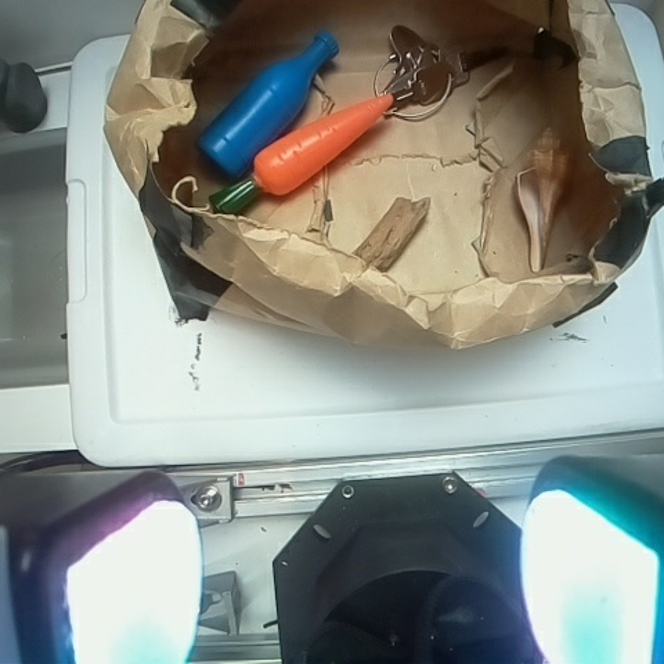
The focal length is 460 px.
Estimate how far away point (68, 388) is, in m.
0.308
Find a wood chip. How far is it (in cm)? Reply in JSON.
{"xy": [392, 230], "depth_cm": 29.7}
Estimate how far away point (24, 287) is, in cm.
31.7
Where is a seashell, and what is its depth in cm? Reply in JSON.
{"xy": [541, 201], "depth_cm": 28.5}
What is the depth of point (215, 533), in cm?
29.5
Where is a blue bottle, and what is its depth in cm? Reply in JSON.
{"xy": [267, 105], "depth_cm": 27.3}
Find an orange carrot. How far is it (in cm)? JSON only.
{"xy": [324, 143], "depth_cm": 27.6}
